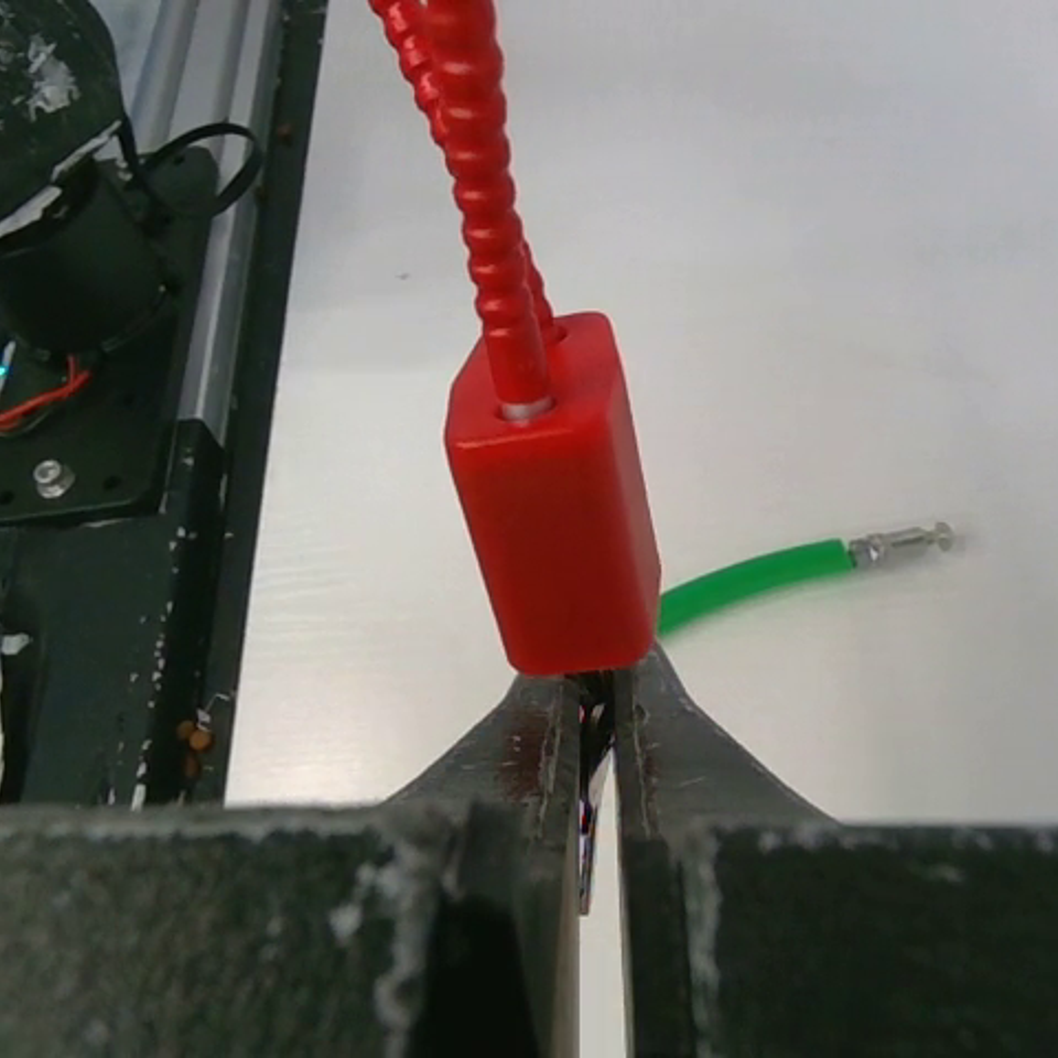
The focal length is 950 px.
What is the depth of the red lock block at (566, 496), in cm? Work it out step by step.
Actual size ≈ 1.8 cm
Opposite edges: (466, 516), (641, 482)
Size in pixels = √((641 - 466)² + (516 - 482)²) = 178 px
Distance from the camera = focal length · actual size / size in pixels = 950 · 1.8 / 178 = 9.6 cm
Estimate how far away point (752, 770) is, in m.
0.089
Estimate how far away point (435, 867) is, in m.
0.036
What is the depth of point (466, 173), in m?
0.079
